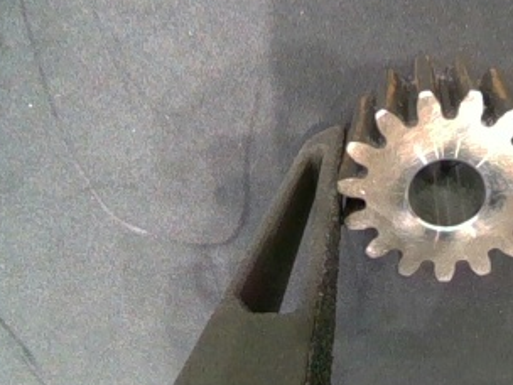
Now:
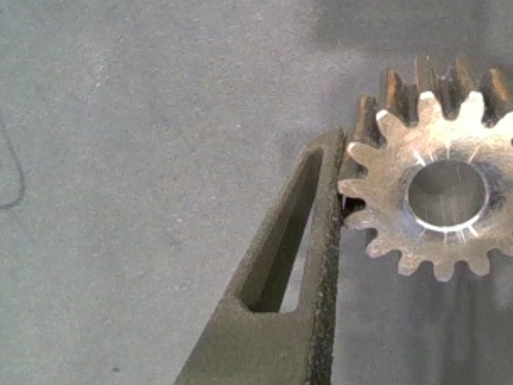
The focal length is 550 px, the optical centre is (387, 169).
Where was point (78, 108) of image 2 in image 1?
hidden
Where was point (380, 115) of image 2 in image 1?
moved
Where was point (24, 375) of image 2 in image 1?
out of view
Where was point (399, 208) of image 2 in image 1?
moved
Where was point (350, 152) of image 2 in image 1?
moved
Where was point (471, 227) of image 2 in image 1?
moved
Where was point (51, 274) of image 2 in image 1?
hidden
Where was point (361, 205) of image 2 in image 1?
on the gripper
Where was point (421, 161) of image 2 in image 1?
moved
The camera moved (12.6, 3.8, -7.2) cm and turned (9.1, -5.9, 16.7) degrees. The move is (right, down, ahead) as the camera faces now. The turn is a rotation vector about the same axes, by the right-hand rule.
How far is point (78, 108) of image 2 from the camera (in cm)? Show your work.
In image 1: hidden, so can't triangulate
Depth ≈ 19.9 cm
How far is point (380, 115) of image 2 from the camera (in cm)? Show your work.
In image 1: it moved, so can't triangulate
Depth ≈ 9.8 cm
